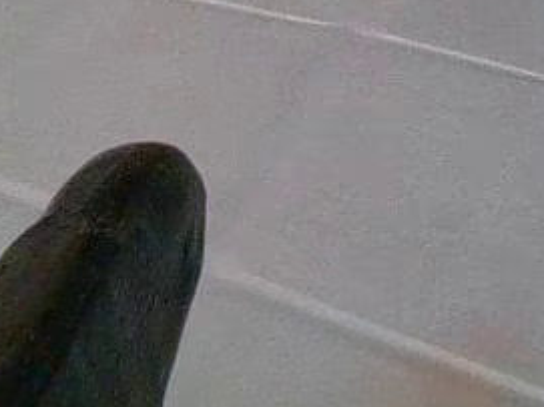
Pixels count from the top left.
When point x=350, y=131 and point x=396, y=339 are compared by camera distance, the farther is point x=350, y=131.
The camera depth at point x=165, y=5 is 289 millimeters.
From the viewpoint of this photo, point x=410, y=93 is 231 millimeters away.
The distance between the camera and point x=149, y=243 comes out to 84 millimeters.
The estimated depth of point x=456, y=73 from the camera is 237 millimeters.
